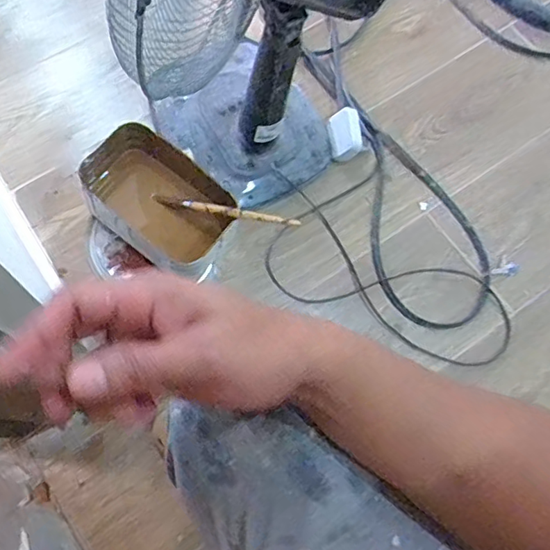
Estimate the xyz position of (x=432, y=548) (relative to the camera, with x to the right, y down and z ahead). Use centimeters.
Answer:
(9.6, 17.2, 38.5)

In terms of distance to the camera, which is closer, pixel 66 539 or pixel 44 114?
pixel 66 539

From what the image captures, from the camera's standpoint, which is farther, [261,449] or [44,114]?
[44,114]

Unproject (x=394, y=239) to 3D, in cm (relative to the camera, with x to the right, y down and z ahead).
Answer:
(19.8, -6.4, 100.4)

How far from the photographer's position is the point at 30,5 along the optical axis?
1.022 meters

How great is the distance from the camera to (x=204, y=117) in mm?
902

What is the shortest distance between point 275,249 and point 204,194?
0.868ft

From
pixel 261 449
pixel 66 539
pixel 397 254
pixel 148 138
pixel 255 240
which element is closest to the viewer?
pixel 261 449

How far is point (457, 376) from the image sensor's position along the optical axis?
0.923 m

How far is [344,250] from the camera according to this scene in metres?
0.934

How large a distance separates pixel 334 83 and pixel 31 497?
829 millimetres

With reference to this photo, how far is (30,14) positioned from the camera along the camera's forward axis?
1016mm

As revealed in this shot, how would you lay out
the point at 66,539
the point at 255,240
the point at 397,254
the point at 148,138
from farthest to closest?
1. the point at 397,254
2. the point at 255,240
3. the point at 66,539
4. the point at 148,138

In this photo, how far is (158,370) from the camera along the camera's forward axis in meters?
0.254

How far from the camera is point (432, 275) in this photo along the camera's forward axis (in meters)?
0.929

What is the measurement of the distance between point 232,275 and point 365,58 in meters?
0.496

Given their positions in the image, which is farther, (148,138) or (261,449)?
(148,138)

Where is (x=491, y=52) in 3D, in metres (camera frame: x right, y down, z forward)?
(0.411, -0.435, 1.142)

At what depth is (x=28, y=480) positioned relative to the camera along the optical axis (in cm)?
75.9

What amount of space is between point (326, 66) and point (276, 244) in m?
0.363

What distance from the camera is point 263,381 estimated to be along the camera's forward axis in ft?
0.909

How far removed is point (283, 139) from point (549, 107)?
642 mm

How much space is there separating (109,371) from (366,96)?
95.9 centimetres
